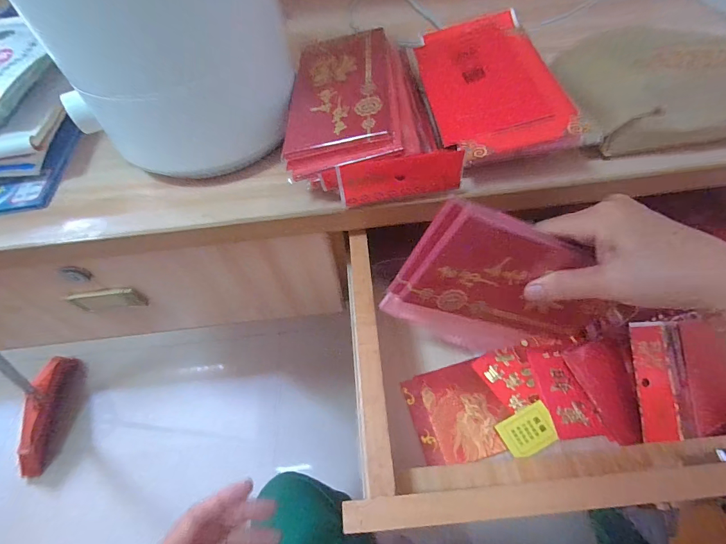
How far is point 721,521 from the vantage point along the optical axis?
52.0 cm

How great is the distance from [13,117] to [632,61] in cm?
59.1

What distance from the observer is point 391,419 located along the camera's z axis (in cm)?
35.7

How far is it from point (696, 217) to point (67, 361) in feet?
4.845

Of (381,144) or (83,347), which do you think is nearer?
(381,144)

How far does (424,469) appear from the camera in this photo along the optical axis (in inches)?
10.37

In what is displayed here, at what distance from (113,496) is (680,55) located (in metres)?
1.571

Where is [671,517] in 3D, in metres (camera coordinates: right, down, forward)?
(0.510, 0.406, 0.597)

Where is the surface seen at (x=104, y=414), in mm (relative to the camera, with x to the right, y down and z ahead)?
(-803, 444, 1123)

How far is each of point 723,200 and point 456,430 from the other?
406 mm

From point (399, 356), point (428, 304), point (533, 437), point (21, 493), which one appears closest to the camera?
point (428, 304)

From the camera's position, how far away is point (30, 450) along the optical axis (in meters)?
0.979

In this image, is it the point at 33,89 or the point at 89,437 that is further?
the point at 89,437

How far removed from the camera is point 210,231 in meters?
0.325

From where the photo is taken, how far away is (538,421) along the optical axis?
13.51 inches

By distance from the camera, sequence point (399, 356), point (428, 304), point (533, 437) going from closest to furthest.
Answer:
point (428, 304) → point (533, 437) → point (399, 356)

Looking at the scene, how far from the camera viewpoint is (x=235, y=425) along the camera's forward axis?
130.3 cm

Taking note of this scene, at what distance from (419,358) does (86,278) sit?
35.7 cm

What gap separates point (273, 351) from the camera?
1.321 metres

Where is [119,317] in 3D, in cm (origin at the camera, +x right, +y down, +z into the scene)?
(-28.5, 5.3, 42.1)

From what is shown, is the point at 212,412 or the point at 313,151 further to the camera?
the point at 212,412

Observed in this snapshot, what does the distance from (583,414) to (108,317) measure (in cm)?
51.7

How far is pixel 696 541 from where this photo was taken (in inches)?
21.90
